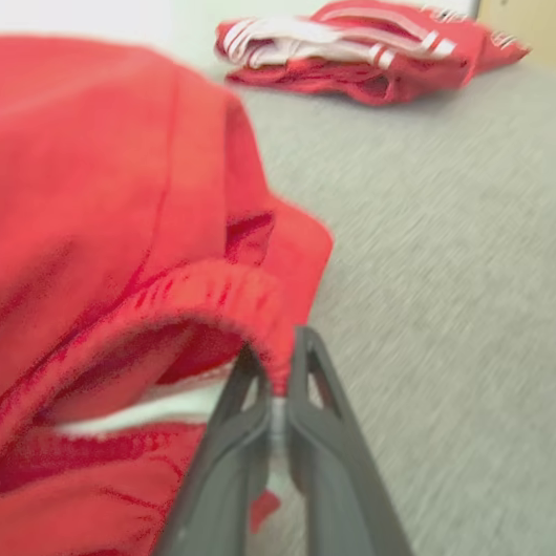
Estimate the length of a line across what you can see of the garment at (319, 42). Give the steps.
Actual span ~ 19.9 cm
Edge pixels: (217, 27), (490, 69)
Span in the image = sqrt((490 - 217)**2 + (69 - 27)**2) = 276 px
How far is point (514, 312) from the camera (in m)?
0.187
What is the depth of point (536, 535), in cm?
12.8
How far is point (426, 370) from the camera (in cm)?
16.3
